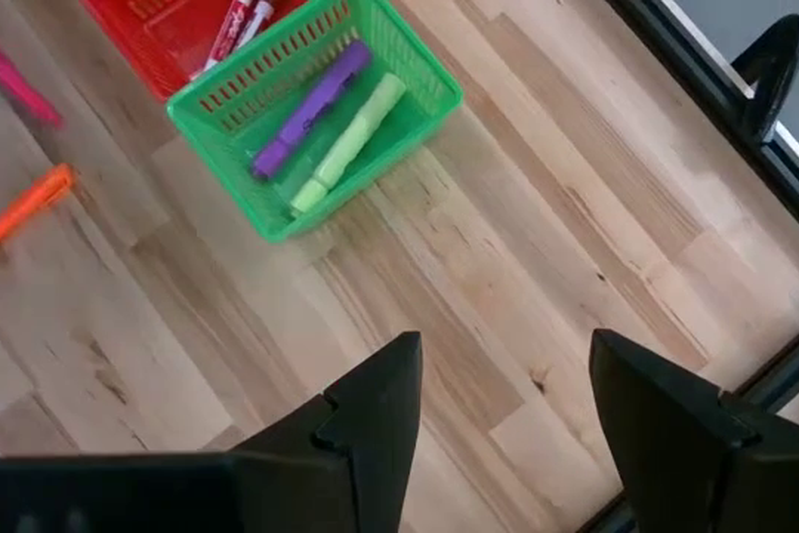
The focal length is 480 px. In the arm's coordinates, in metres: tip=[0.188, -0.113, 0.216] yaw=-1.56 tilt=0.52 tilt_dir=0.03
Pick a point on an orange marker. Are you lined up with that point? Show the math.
Orange marker: pixel (54, 184)
Spot straight below the gripper: (483, 345)
Gap right in the picture: about -0.301 m
Gap up in the picture: about 0.109 m
Picture right, in the arm's axes = (cos(yaw), sin(yaw)) = (cos(-1.56), sin(-1.56)) = (0.011, -1.000)
Picture up, in the arm's axes = (-sin(yaw), cos(yaw)) = (1.000, 0.011)
Move = gap right * picture right + gap up * picture up = -0.301 * (0.011, -1.000) + 0.109 * (1.000, 0.011) = (0.106, 0.302) m
Target = tip + move = (0.188, -0.113) + (0.106, 0.302) = (0.294, 0.189) m
Distance to move = sqrt(0.106^2 + 0.302^2) = 0.320 m
Lined up (within 0.02 m)? 0.320 >= 0.02, so no
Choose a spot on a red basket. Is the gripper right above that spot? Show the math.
Red basket: pixel (163, 30)
Spot straight below the gripper: (483, 345)
Gap right in the picture: about -0.239 m
Gap up in the picture: about 0.230 m
Picture right, in the arm's axes = (cos(yaw), sin(yaw)) = (cos(-1.56), sin(-1.56)) = (0.011, -1.000)
Picture up, in the arm's axes = (-sin(yaw), cos(yaw)) = (1.000, 0.011)
Move = gap right * picture right + gap up * picture up = -0.239 * (0.011, -1.000) + 0.230 * (1.000, 0.011) = (0.227, 0.242) m
Target = tip + move = (0.188, -0.113) + (0.227, 0.242) = (0.415, 0.129) m
Distance to move = sqrt(0.227^2 + 0.242^2) = 0.332 m
Lined up (within 0.02 m)? 0.332 >= 0.02, so no
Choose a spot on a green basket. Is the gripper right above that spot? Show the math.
Green basket: pixel (228, 111)
Spot straight below the gripper: (483, 345)
Gap right in the picture: about -0.173 m
Gap up in the picture: about 0.155 m
Picture right, in the arm's axes = (cos(yaw), sin(yaw)) = (cos(-1.56), sin(-1.56)) = (0.011, -1.000)
Picture up, in the arm's axes = (-sin(yaw), cos(yaw)) = (1.000, 0.011)
Move = gap right * picture right + gap up * picture up = -0.173 * (0.011, -1.000) + 0.155 * (1.000, 0.011) = (0.153, 0.175) m
Target = tip + move = (0.188, -0.113) + (0.153, 0.175) = (0.341, 0.062) m
Distance to move = sqrt(0.153^2 + 0.175^2) = 0.232 m
Lined up (within 0.02 m)? 0.232 >= 0.02, so no
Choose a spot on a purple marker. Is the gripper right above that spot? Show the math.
Purple marker: pixel (354, 59)
Spot straight below the gripper: (483, 345)
Gap right in the picture: about -0.093 m
Gap up in the picture: about 0.200 m
Picture right, in the arm's axes = (cos(yaw), sin(yaw)) = (cos(-1.56), sin(-1.56)) = (0.011, -1.000)
Picture up, in the arm's axes = (-sin(yaw), cos(yaw)) = (1.000, 0.011)
Move = gap right * picture right + gap up * picture up = -0.093 * (0.011, -1.000) + 0.200 * (1.000, 0.011) = (0.199, 0.095) m
Target = tip + move = (0.188, -0.113) + (0.199, 0.095) = (0.387, -0.018) m
Distance to move = sqrt(0.199^2 + 0.095^2) = 0.221 m
Lined up (within 0.02 m)? 0.221 >= 0.02, so no
